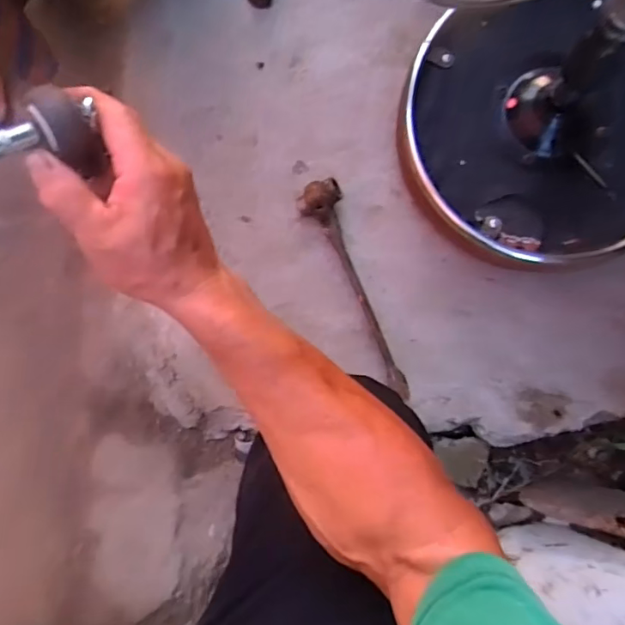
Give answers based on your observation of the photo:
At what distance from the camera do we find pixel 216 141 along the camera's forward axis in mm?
648

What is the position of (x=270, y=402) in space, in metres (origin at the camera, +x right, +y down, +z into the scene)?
(-0.027, 0.058, 0.333)

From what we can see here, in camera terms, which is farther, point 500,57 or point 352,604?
point 500,57

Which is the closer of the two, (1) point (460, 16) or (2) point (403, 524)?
(2) point (403, 524)

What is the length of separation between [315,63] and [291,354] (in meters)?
0.478

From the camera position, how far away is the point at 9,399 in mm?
677

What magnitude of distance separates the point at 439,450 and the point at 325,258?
0.289 meters

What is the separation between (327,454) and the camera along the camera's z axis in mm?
328

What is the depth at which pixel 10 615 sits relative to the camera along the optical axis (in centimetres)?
63.1

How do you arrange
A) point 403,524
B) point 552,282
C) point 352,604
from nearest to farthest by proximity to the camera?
point 403,524
point 352,604
point 552,282

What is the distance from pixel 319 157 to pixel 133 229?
1.290ft

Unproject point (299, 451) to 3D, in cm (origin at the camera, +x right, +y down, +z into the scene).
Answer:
(-0.9, 8.9, 33.3)

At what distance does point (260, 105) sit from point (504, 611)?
0.595 meters

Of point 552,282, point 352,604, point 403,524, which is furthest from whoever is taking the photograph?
point 552,282

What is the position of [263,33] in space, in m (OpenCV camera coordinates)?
(-0.063, -0.358, 0.663)

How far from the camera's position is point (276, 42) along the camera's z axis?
66.3 cm

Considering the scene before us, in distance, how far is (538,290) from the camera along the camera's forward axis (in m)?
0.635

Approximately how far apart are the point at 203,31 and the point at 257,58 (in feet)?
0.260

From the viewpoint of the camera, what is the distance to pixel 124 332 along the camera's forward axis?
2.188ft

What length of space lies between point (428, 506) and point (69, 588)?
1.792 ft

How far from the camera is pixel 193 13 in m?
0.667

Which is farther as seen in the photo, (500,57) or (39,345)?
(39,345)

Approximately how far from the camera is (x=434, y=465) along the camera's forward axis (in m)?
0.336
